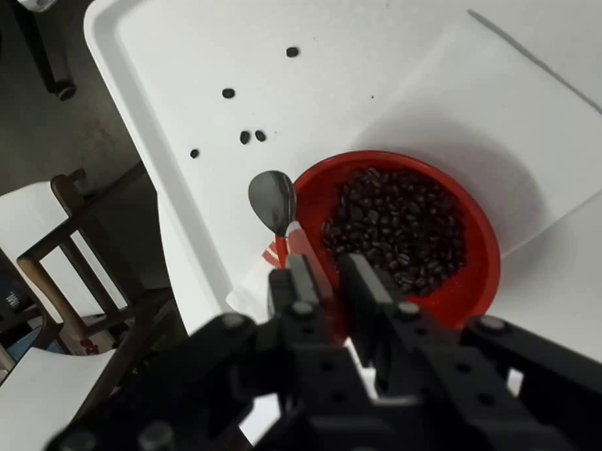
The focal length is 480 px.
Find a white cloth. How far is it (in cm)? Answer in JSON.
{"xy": [481, 115], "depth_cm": 32.8}
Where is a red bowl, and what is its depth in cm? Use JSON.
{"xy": [458, 302], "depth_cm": 35.4}
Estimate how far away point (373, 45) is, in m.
0.349
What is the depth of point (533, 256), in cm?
35.4
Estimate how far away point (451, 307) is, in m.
0.357
